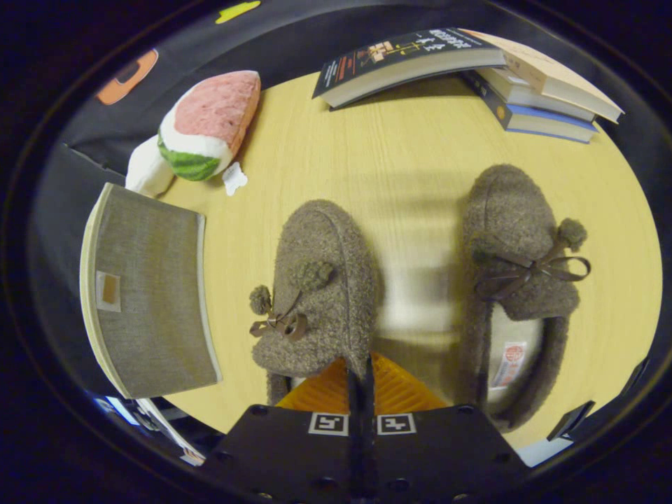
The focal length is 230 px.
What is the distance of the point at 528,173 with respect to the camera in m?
0.16

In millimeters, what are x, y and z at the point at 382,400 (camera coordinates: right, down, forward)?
(18, 77, 79)

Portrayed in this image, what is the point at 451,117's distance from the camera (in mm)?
209

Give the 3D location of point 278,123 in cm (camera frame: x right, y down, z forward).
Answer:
(-10.3, -24.1, 30.6)

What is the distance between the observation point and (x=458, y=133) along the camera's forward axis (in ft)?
0.66

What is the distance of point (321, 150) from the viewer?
0.849ft

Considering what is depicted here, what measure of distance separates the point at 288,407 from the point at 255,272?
19.3 cm

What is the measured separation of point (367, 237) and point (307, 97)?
322 mm

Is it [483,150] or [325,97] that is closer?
[483,150]

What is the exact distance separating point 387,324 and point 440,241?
9.7 cm

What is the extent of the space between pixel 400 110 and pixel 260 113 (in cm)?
27.3

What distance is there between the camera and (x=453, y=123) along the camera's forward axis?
8.13 inches

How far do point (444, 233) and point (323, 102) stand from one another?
301 mm

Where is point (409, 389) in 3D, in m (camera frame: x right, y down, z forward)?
(0.033, 0.077, 0.086)

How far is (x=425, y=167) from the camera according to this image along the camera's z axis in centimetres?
20.7

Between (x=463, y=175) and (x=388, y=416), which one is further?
(x=463, y=175)

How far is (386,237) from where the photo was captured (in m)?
0.20

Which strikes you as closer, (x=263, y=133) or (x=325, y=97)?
(x=325, y=97)

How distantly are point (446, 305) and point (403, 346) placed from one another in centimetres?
5.5

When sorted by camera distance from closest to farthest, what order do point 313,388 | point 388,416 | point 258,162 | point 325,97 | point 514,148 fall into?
point 388,416 → point 313,388 → point 514,148 → point 325,97 → point 258,162

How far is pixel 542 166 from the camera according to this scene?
0.16 metres

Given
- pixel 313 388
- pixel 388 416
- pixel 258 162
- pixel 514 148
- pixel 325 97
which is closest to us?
pixel 388 416

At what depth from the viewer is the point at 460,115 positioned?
0.673 ft
